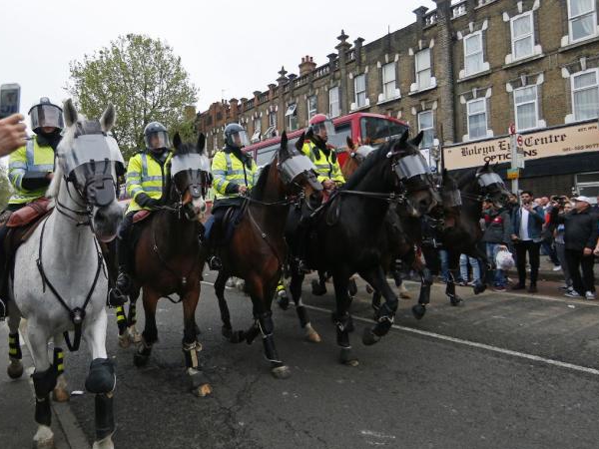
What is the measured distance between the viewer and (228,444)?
3.63m

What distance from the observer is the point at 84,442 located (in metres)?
3.55

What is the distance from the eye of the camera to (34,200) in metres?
4.11

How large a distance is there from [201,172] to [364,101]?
77.6 ft

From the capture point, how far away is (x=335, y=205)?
616cm

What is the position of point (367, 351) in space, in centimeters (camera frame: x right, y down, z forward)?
(83, 162, 612)

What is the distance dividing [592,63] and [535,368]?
57.7ft

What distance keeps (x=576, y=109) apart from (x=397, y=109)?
7.90 m

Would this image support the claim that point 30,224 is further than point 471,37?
No

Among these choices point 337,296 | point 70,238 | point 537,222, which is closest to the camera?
point 70,238

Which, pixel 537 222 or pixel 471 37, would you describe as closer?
pixel 537 222

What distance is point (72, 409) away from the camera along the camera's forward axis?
13.6 ft

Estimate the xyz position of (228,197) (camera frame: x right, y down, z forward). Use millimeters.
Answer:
(-989, -379, 6133)

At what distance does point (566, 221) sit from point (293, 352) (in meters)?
7.50

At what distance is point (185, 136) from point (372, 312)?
2328cm

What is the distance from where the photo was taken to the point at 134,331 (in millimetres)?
6195

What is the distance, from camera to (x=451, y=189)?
339 inches

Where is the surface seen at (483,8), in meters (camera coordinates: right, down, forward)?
(8.17, -9.81, 21.71)

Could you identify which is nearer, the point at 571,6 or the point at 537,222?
the point at 537,222

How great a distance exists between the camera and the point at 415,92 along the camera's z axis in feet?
78.9

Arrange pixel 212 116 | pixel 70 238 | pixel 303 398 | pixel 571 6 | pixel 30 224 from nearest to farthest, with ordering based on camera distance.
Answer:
1. pixel 70 238
2. pixel 30 224
3. pixel 303 398
4. pixel 571 6
5. pixel 212 116

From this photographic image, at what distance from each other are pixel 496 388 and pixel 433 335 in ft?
6.26

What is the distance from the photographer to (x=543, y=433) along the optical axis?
4064mm
